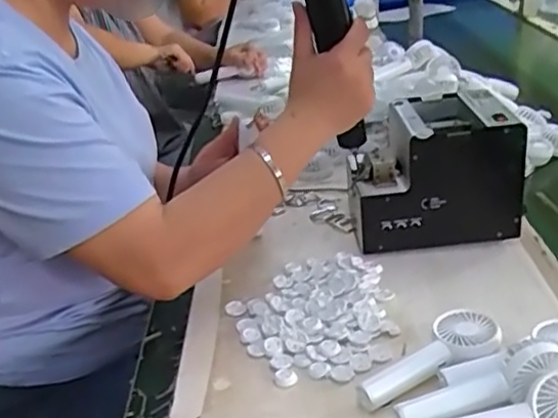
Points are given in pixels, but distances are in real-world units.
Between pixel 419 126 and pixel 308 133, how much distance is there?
5.11 inches

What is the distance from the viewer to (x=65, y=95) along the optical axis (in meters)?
0.624

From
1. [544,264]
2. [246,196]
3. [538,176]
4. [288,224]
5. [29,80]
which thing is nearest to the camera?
[29,80]

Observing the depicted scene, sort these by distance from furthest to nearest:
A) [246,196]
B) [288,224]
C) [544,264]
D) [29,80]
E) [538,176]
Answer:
[538,176] → [288,224] → [544,264] → [246,196] → [29,80]

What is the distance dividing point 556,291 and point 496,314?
7.6 centimetres

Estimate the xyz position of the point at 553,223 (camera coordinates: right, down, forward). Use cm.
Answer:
(35.5, 1.9, 87.9)

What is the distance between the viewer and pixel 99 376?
76.3 centimetres

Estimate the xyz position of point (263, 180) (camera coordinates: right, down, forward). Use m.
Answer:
(-0.015, -0.028, 0.666)

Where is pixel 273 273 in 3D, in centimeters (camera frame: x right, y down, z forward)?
(-0.6, 7.2, 76.1)

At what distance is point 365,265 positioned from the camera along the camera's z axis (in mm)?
746

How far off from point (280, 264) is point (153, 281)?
177mm

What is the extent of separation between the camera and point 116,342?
78.8 centimetres

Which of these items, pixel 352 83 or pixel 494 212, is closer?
pixel 352 83

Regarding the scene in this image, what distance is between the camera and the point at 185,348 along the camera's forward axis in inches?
25.59

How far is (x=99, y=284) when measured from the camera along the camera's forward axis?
75.8 centimetres

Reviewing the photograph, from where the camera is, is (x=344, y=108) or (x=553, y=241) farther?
(x=553, y=241)

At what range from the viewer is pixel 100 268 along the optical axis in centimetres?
63.6

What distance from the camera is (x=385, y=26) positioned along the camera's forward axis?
1829 mm

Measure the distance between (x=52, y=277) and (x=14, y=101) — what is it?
0.207 m

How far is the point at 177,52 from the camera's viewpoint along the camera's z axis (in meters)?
1.363

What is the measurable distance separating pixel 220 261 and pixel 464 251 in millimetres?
285

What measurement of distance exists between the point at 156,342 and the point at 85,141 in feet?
0.678

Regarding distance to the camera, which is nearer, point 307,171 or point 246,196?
point 246,196
